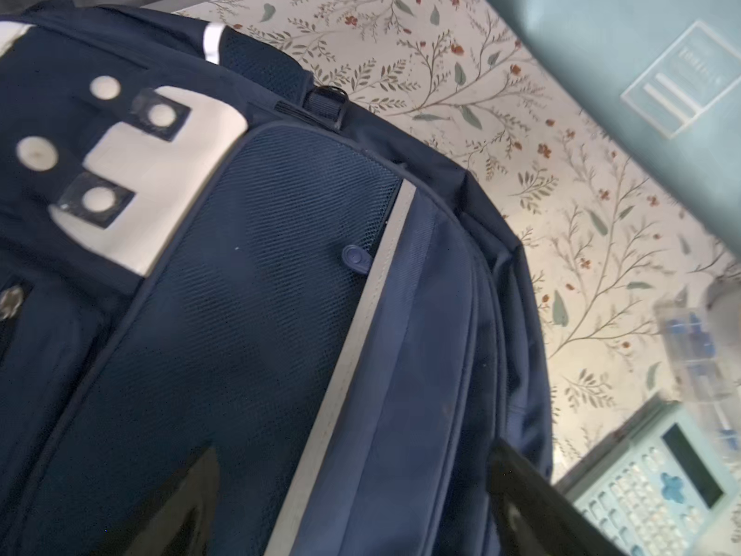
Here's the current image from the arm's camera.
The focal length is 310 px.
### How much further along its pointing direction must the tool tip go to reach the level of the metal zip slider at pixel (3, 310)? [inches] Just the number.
2.5

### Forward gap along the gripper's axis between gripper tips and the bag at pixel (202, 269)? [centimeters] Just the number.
8.3

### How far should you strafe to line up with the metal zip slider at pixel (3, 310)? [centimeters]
left by 15.9

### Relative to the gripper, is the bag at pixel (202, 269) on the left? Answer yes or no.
yes

